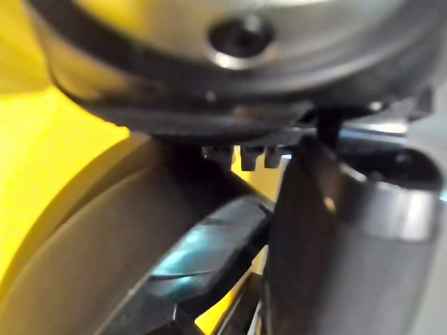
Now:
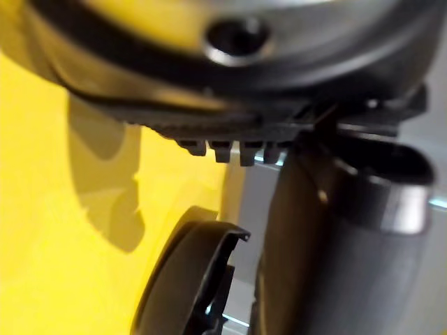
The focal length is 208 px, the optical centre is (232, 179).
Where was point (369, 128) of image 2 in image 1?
moved
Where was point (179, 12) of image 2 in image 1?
moved
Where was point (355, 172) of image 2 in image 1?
on the gripper
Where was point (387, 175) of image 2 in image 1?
on the gripper
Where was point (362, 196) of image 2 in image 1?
on the gripper
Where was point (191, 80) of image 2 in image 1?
moved
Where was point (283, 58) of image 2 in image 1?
moved
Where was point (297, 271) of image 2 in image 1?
on the gripper
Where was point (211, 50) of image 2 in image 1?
moved
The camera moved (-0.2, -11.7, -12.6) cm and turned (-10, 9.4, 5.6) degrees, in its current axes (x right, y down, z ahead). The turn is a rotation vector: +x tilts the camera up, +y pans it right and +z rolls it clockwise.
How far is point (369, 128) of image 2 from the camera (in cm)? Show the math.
Same point in image 1: it moved, so can't triangulate
Depth: about 5.1 cm
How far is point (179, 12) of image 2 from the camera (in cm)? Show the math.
Same point in image 1: it moved, so can't triangulate
Depth: about 4.0 cm
